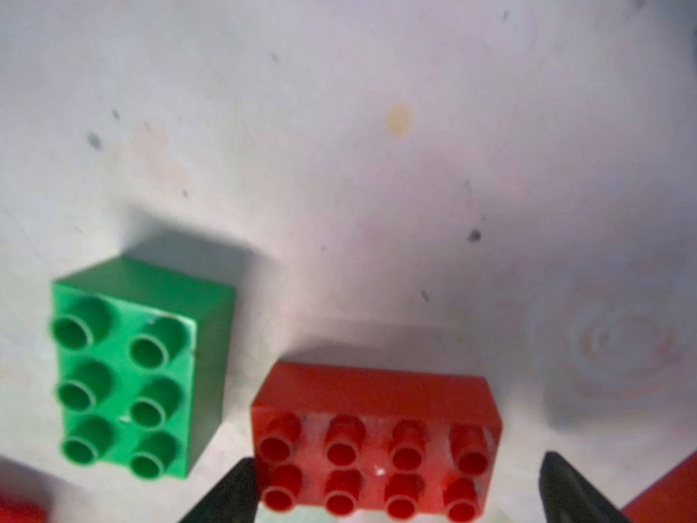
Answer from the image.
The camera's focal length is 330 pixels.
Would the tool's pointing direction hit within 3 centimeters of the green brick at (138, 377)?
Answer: No
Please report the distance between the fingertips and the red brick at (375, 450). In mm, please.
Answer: 12
